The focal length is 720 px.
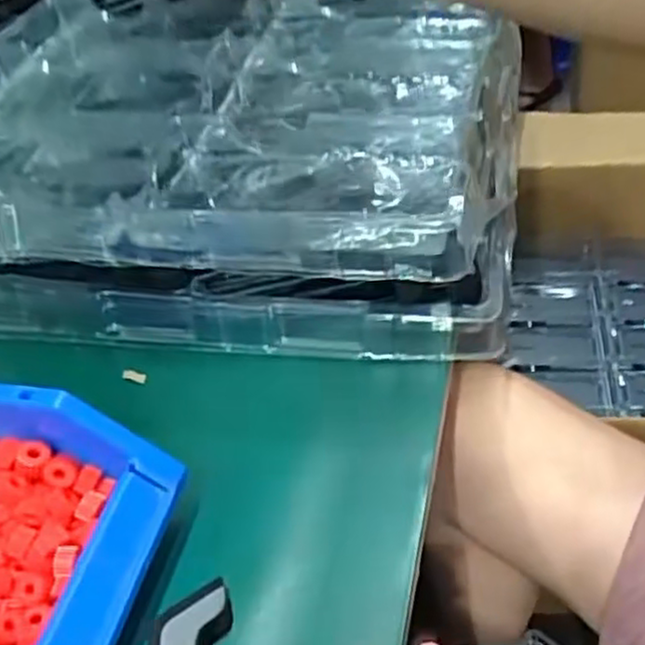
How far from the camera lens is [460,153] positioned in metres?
0.425

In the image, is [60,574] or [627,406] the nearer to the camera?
[60,574]

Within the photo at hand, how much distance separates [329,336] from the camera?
42.1cm

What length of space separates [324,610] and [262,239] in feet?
0.619

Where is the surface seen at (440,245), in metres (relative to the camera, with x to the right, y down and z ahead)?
(0.060, -0.037, 0.363)

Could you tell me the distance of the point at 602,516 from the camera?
0.406 metres

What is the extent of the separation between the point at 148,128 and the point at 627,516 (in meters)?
0.395

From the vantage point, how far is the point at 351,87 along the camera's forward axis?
20.28 inches

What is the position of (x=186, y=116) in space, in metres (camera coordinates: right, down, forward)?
(-0.076, -0.118, 0.466)

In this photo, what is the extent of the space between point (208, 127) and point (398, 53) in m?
0.146

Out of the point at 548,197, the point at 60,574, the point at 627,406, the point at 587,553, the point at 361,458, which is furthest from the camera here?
the point at 548,197

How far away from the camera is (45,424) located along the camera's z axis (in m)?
0.335

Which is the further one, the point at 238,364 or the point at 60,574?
the point at 238,364

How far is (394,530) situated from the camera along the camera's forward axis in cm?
33.5

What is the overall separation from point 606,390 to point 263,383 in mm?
459

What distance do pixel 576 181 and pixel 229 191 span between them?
53.8 centimetres

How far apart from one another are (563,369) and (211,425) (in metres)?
0.463

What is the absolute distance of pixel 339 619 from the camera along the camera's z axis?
315 mm

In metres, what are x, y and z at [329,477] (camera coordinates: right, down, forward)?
(0.004, 0.080, 0.363)

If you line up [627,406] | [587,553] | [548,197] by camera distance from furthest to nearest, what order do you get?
[548,197], [627,406], [587,553]

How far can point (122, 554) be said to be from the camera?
12.33 inches

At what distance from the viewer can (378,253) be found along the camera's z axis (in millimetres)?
374
